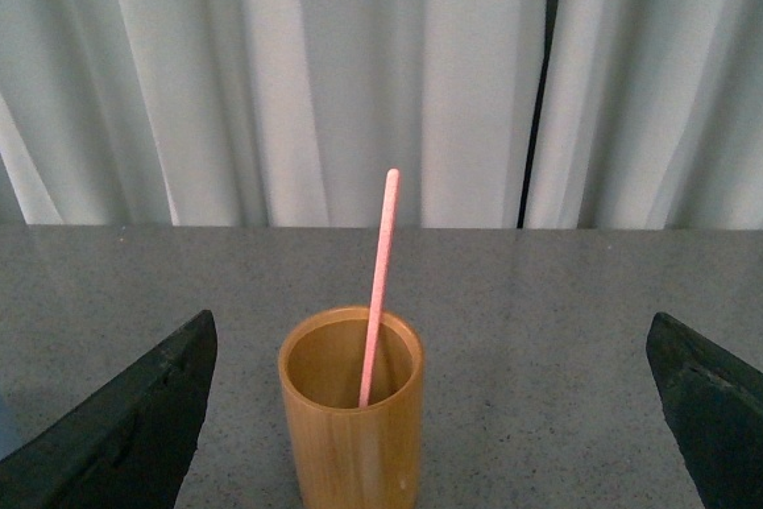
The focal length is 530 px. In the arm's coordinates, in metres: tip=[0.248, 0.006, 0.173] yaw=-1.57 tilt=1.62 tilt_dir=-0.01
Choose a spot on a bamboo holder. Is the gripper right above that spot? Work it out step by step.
Bamboo holder: at (353, 454)
Going straight down, the gripper lands: below the picture
Gap right in the picture ≈ -0.026 m
Gap up in the picture ≈ 0.110 m
Picture right, in the arm's axes = (cos(yaw), sin(yaw)) = (cos(-1.57), sin(-1.57)) = (0.001, -1.000)
Picture up, in the arm's axes = (-sin(yaw), cos(yaw)) = (1.000, 0.001)
Move = gap right × picture right + gap up × picture up = -0.026 × (0.001, -1.000) + 0.110 × (1.000, 0.001) = (0.110, 0.026) m
Target = tip + move = (0.248, 0.006) + (0.110, 0.026) = (0.358, 0.032) m
Distance to move = √(0.110² + 0.026²) = 0.113 m
Lined up (within 0.02 m)? 0.113 ≥ 0.02, so no
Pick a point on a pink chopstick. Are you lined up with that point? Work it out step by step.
Pink chopstick: at (378, 282)
Going straight down, the gripper lands: below the picture
Gap right in the picture ≈ -0.011 m
Gap up in the picture ≈ 0.176 m
Picture right, in the arm's axes = (cos(yaw), sin(yaw)) = (cos(-1.57), sin(-1.57)) = (0.001, -1.000)
Picture up, in the arm's axes = (-sin(yaw), cos(yaw)) = (1.000, 0.001)
Move = gap right × picture right + gap up × picture up = -0.011 × (0.001, -1.000) + 0.176 × (1.000, 0.001) = (0.176, 0.011) m
Target = tip + move = (0.248, 0.006) + (0.176, 0.011) = (0.424, 0.017) m
Distance to move = √(0.176² + 0.011²) = 0.176 m
Lined up (within 0.02 m)? 0.176 ≥ 0.02, so no
